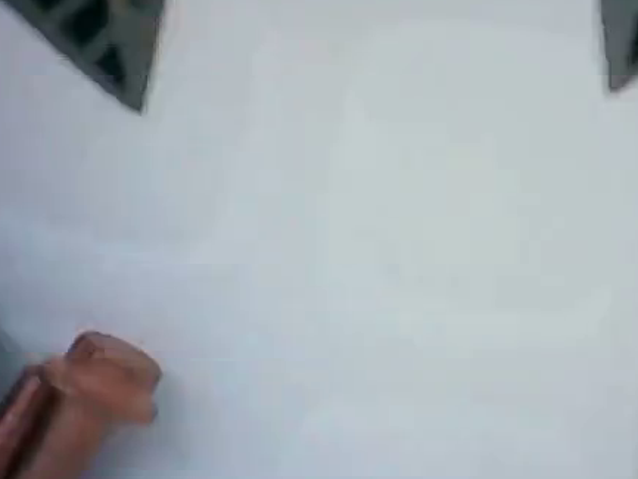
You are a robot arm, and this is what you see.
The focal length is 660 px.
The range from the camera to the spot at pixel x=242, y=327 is 0.267 m.
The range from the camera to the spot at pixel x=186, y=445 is 0.276 m.
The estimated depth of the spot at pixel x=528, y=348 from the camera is 0.256 m.
